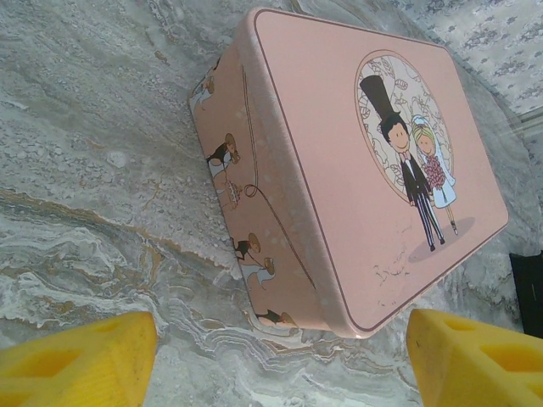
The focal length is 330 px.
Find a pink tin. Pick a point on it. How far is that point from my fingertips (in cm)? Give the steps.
Where the fingertips would meet: pixel (280, 329), depth: about 9.3 cm
Pink tin: pixel (355, 182), depth: about 18.4 cm
Forward = object depth - fingertip depth = 18.4 - 9.3 = 9.1 cm
Right of the fingertips: about 4.2 cm
Down from the fingertips: about -4.7 cm
Straight-line distance = sqrt(forward^2 + right^2 + down^2) = sqrt(9.1^2 + 4.2^2 + (-4.7)^2) = 11.1 cm
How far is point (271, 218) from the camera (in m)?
0.19
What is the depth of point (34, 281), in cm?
15.8
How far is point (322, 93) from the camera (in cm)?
18.5
